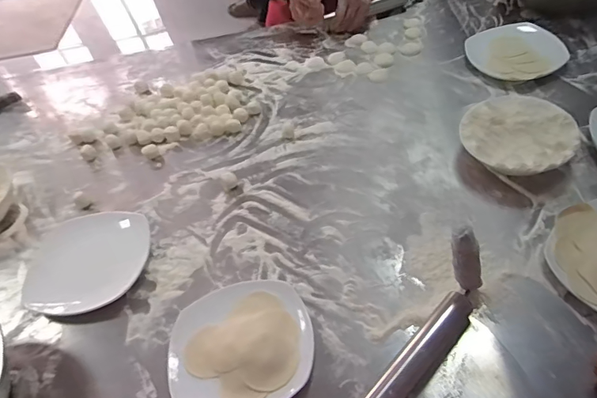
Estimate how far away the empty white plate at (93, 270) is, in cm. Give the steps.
Edge pixels: (29, 263), (146, 263)
Physical span ≈ 18.0 cm
Span in pixels = 146 - 29 = 117 px
Focal length ≈ 440 px
Distance from the camera = focal length · physical span / span in pixels = 440 · 18.0 / 117 = 67.7 cm
